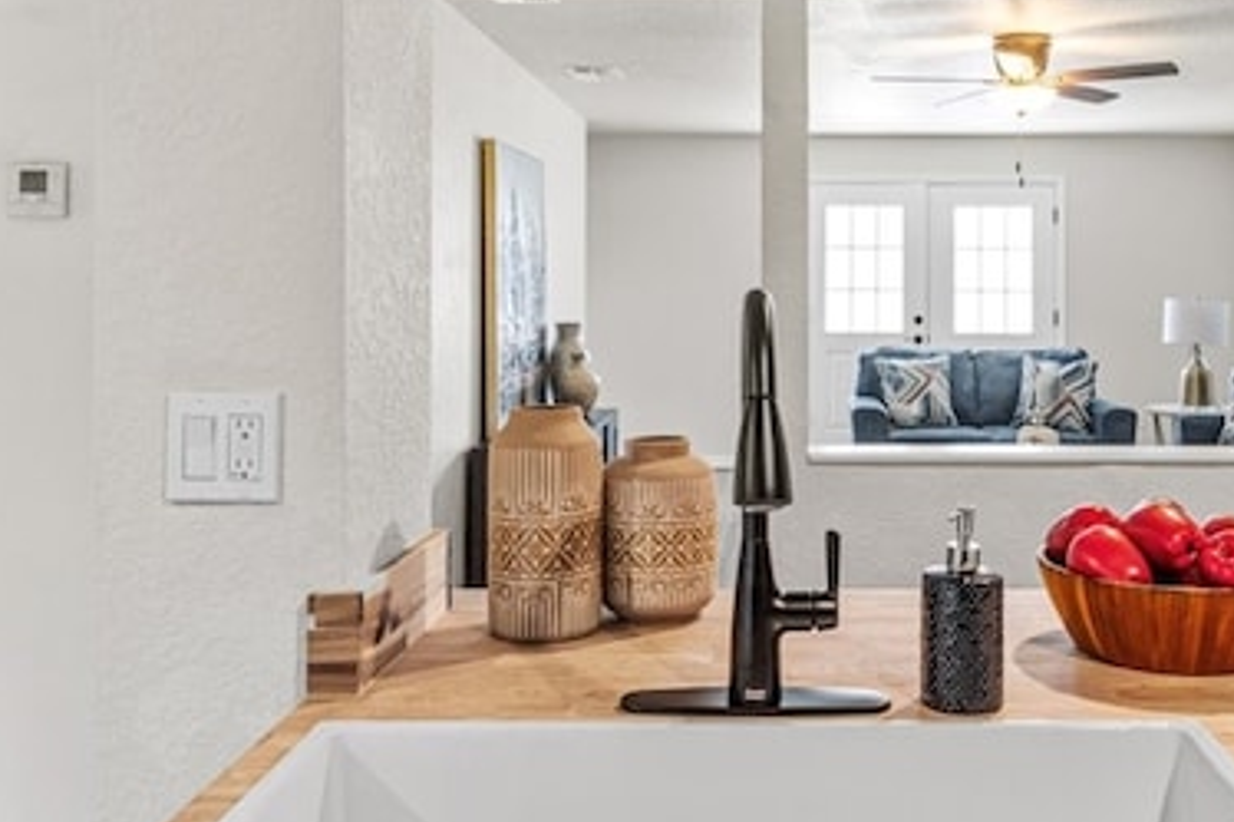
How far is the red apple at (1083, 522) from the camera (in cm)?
141.1
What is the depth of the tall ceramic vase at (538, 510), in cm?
139.5
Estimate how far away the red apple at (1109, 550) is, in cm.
133.1
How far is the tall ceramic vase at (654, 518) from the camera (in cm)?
145.5
